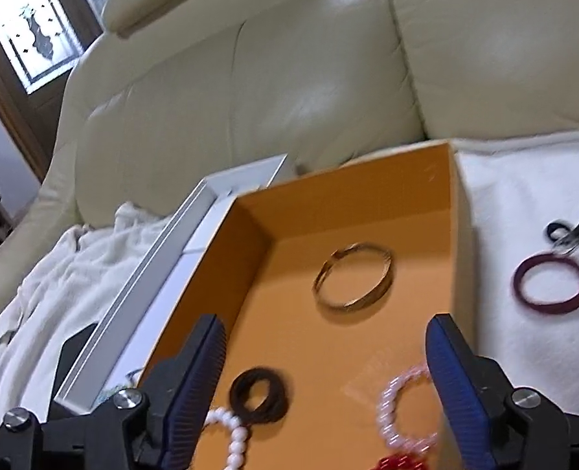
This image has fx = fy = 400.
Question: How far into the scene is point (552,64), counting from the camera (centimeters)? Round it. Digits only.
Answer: 30

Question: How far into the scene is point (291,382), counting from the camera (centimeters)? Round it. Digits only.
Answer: 25

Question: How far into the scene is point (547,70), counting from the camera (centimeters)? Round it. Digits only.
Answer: 30

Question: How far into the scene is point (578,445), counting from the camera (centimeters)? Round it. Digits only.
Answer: 6

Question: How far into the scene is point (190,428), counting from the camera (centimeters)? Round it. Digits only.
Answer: 8

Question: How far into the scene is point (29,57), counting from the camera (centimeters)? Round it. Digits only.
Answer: 227

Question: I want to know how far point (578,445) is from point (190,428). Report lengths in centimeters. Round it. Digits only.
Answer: 9

